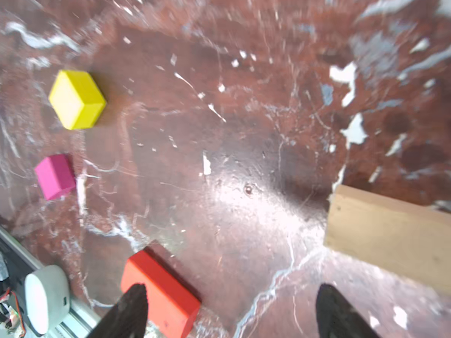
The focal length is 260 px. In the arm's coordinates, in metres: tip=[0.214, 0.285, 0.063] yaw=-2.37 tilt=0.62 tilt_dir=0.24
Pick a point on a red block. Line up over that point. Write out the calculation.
Red block: at (173, 306)
Where the gripper would land: (277, 232)
Offset right in the image ≈ -0.064 m
Offset up in the image ≈ -0.058 m
Image right, in the arm's axes = (cos(yaw), sin(yaw)) = (cos(-2.37), sin(-2.37)) = (-0.717, -0.697)
Image up, in the arm's axes = (-sin(yaw), cos(yaw)) = (0.697, -0.717)
Move = offset right × image right + offset up × image up = -0.064 × (-0.717, -0.697) + (-0.058) × (0.697, -0.717) = (0.005, 0.086) m
Goal = tip + move = (0.214, 0.285) + (0.005, 0.086) = (0.219, 0.371) m
Length of the move = √(0.005² + 0.086²) = 0.086 m
Lined up already (within 0.02 m)? 0.086 ≥ 0.02, so no
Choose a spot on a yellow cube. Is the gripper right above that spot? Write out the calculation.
Yellow cube: at (77, 101)
Where the gripper would land: (277, 232)
Offset right in the image ≈ -0.140 m
Offset up in the image ≈ 0.067 m
Image right, in the arm's axes = (cos(yaw), sin(yaw)) = (cos(-2.37), sin(-2.37)) = (-0.717, -0.697)
Image up, in the arm's axes = (-sin(yaw), cos(yaw)) = (0.697, -0.717)
Move = offset right × image right + offset up × image up = -0.140 × (-0.717, -0.697) + 0.067 × (0.697, -0.717) = (0.147, 0.050) m
Goal = tip + move = (0.214, 0.285) + (0.147, 0.050) = (0.361, 0.335) m
Length of the move = √(0.147² + 0.050²) = 0.155 m
Lined up (within 0.02 m)? 0.155 ≥ 0.02, so no
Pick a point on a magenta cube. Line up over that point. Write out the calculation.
Magenta cube: at (55, 175)
Where the gripper would land: (277, 232)
Offset right in the image ≈ -0.194 m
Offset up in the image ≈ 0.009 m
Image right, in the arm's axes = (cos(yaw), sin(yaw)) = (cos(-2.37), sin(-2.37)) = (-0.717, -0.697)
Image up, in the arm's axes = (-sin(yaw), cos(yaw)) = (0.697, -0.717)
Move = offset right × image right + offset up × image up = -0.194 × (-0.717, -0.697) + 0.009 × (0.697, -0.717) = (0.145, 0.129) m
Goal = tip + move = (0.214, 0.285) + (0.145, 0.129) = (0.359, 0.414) m
Length of the move = √(0.145² + 0.129²) = 0.194 m
Lined up already (within 0.02 m)? 0.194 ≥ 0.02, so no
